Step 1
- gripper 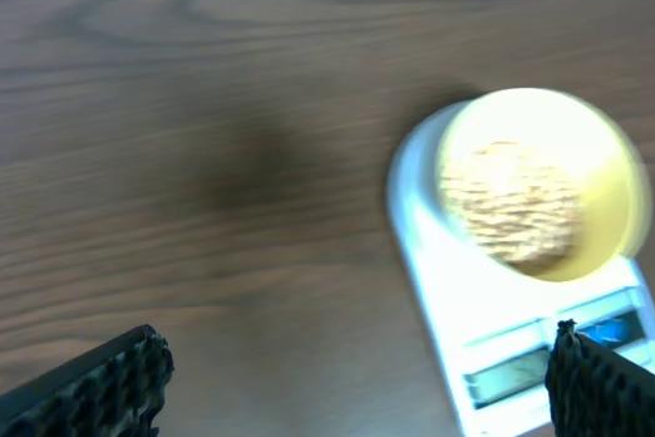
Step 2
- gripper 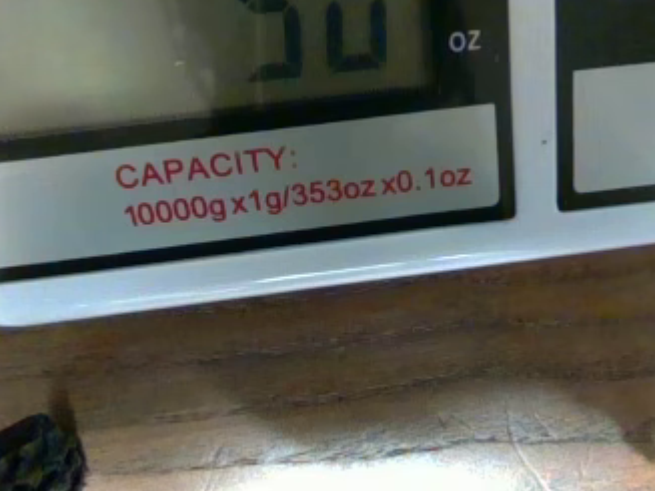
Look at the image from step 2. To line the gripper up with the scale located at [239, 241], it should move 2cm left and 4cm up.
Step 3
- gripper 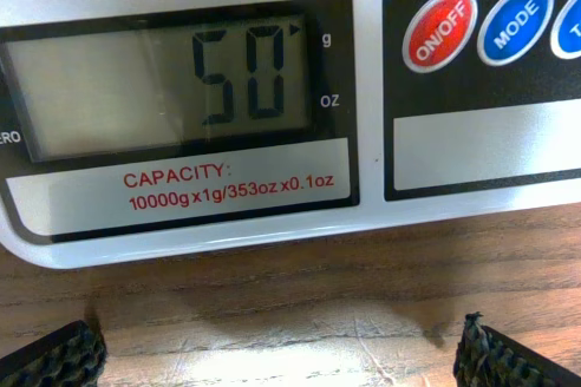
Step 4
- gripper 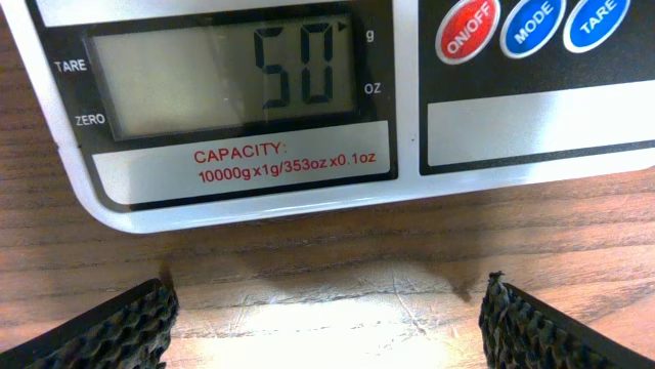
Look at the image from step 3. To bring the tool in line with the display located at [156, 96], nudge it left.
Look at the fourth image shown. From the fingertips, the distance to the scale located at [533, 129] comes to 7cm.
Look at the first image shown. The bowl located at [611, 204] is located 22cm from the end effector's fingertips.
